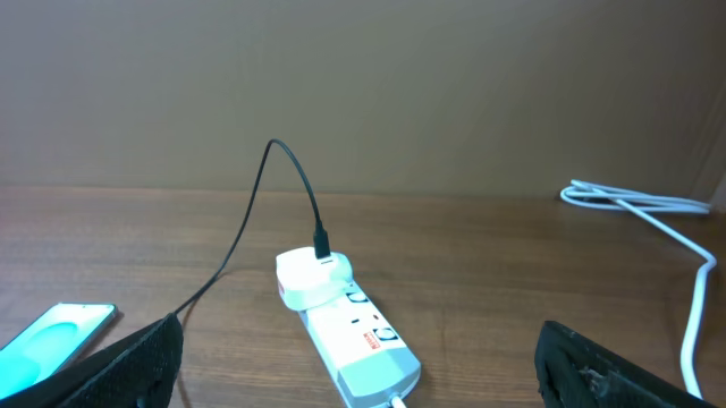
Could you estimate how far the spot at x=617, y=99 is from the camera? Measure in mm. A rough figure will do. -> 564
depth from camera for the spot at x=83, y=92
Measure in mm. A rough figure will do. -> 602
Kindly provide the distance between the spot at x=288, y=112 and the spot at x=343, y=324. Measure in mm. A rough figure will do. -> 388
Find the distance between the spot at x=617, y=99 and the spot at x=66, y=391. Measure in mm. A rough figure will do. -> 700
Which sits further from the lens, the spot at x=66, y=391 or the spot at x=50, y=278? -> spot at x=50, y=278
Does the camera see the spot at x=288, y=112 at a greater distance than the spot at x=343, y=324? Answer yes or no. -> Yes
